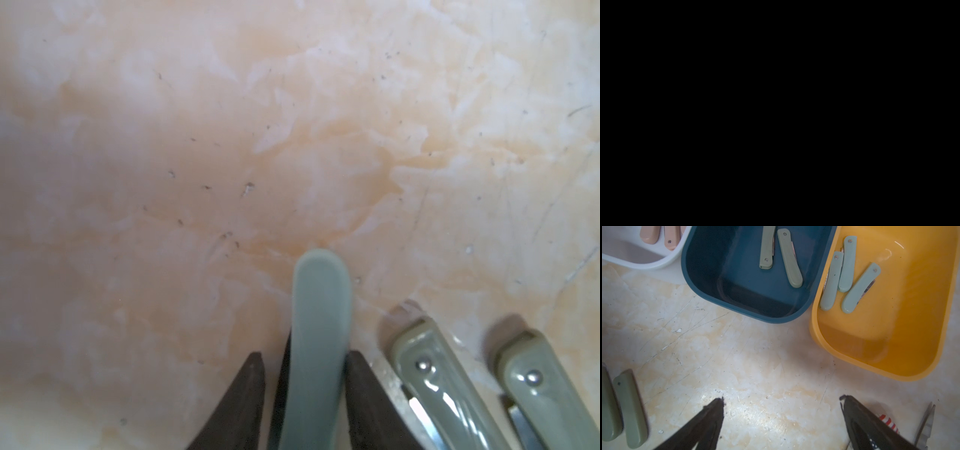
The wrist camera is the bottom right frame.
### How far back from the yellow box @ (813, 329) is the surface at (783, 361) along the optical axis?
~5.8 centimeters

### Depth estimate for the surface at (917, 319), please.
~18.6 centimeters

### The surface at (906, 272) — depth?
~22.6 centimeters

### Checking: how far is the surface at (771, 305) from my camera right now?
~21.1 centimeters

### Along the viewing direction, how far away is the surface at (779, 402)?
~19.9 centimeters

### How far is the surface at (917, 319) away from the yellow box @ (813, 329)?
~17.0 centimeters

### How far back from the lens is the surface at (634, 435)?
~17.5 centimeters

